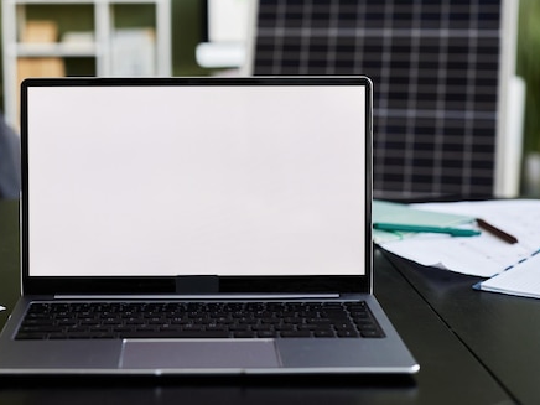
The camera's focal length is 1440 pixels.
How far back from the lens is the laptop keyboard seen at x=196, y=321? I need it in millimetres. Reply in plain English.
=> From where the picture was taken, the laptop keyboard seen at x=196, y=321 is about 1251 millimetres away.
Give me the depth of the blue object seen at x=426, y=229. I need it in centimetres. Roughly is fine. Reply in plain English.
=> The blue object seen at x=426, y=229 sits 158 centimetres from the camera.
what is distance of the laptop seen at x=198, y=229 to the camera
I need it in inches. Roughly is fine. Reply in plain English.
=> The camera sees the laptop seen at x=198, y=229 at a depth of 52 inches.
